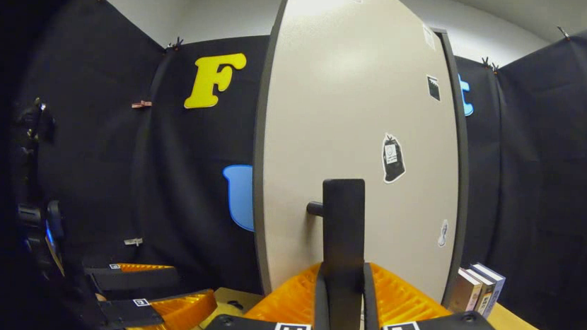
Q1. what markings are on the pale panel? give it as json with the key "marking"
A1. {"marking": "a few black and white stickers"}

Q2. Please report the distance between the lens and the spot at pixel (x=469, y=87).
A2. 83 cm.

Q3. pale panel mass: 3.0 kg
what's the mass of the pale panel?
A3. the pale panel's mass is 3.0 kg.

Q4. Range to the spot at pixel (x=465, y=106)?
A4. 82 cm.

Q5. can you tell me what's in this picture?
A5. a wide-angle view of a pale door-like panel with a dark handle and a few stickers, with black curtains and colorful letter shapes behind it and orange gripper fingers at the bottom.

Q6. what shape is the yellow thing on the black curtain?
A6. a letter f

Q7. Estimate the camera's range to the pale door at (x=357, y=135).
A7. 17 cm.

